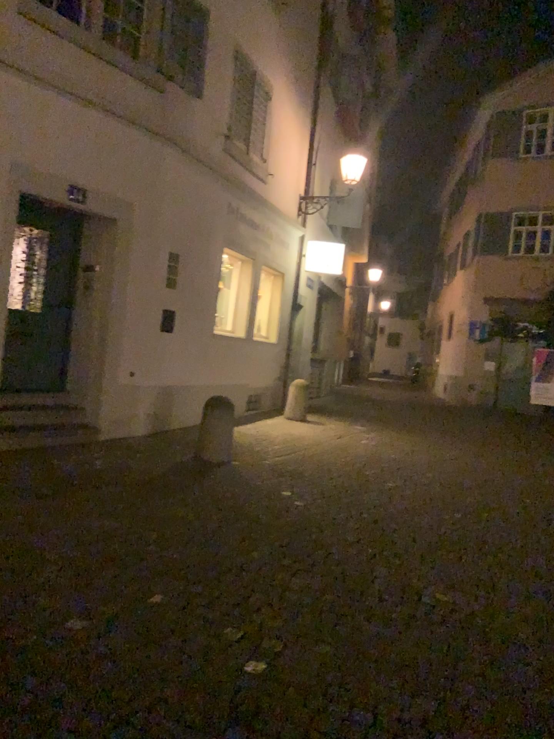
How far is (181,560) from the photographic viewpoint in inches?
150

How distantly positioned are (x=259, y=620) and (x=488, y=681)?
3.71 ft

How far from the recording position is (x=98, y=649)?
271 cm

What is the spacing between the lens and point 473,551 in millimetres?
4742

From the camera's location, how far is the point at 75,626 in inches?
112

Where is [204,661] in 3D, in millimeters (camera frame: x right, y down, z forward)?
(-317, 1334, 2752)

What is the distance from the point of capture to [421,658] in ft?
10.0

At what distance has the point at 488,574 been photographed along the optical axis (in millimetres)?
4309

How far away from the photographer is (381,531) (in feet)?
16.2

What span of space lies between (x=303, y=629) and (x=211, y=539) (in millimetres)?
1213

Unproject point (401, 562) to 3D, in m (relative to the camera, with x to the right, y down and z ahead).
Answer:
(0.88, 1.41, 4.33)

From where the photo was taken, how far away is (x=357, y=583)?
3875 mm

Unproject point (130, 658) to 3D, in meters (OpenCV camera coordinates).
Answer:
(-0.63, 1.28, 2.68)

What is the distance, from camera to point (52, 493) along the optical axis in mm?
4660
